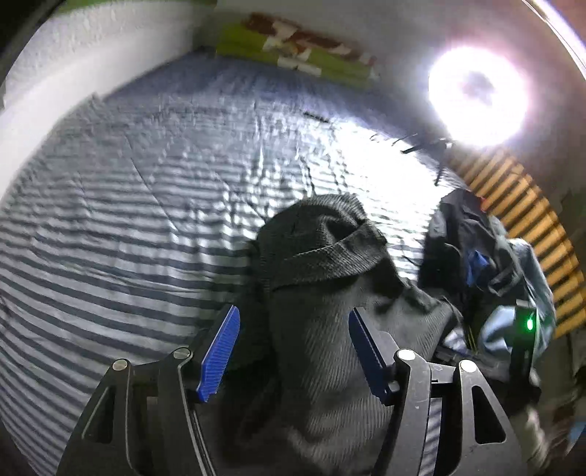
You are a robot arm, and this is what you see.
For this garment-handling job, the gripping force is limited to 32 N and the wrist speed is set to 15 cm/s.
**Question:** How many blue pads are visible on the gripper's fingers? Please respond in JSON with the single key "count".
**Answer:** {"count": 2}

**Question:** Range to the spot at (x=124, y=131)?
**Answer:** The camera depth at the spot at (x=124, y=131) is 32.3 centimeters.

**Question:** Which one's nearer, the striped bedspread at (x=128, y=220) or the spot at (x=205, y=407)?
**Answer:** Of the striped bedspread at (x=128, y=220) and the spot at (x=205, y=407), the one in front from the camera's view is the spot at (x=205, y=407).

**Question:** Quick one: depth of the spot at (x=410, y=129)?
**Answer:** Looking through the camera, the spot at (x=410, y=129) is about 80.2 centimeters away.

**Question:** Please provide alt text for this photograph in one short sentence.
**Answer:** A robotic gripper is positioned over a dark grey garment lying on a striped bed cover.

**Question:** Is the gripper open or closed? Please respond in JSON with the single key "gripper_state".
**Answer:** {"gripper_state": "open"}

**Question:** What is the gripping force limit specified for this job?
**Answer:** 32 N

